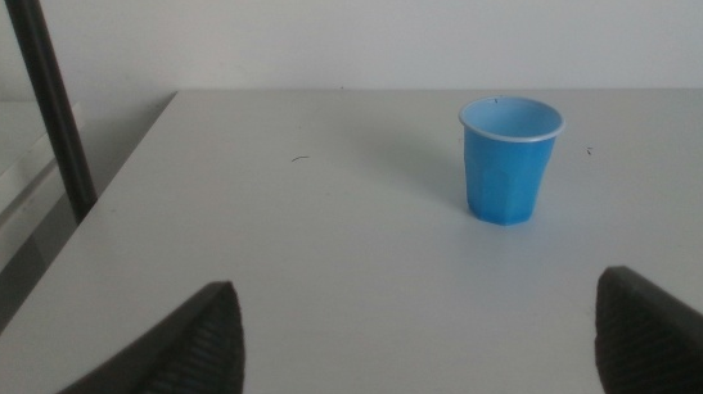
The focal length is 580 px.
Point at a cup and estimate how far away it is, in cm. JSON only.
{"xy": [509, 158], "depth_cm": 37.9}
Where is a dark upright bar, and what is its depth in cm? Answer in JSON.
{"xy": [46, 78], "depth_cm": 39.5}
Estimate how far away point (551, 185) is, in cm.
46.8
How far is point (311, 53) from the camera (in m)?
0.614
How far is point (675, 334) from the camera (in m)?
0.089
